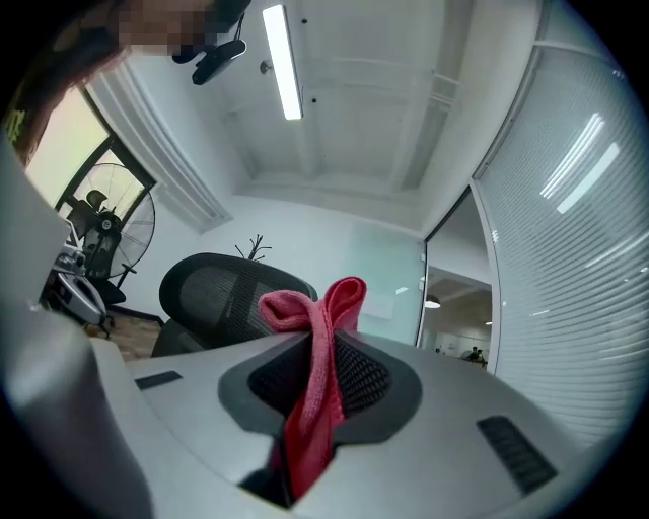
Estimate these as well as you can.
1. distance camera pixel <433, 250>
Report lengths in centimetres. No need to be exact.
approximately 153 centimetres
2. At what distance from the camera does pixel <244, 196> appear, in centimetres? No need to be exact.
approximately 241 centimetres
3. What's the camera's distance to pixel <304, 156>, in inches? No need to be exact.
approximately 84 inches
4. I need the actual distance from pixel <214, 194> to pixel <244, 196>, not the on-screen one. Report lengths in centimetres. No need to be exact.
approximately 64 centimetres
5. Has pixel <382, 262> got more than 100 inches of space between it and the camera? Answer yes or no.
no
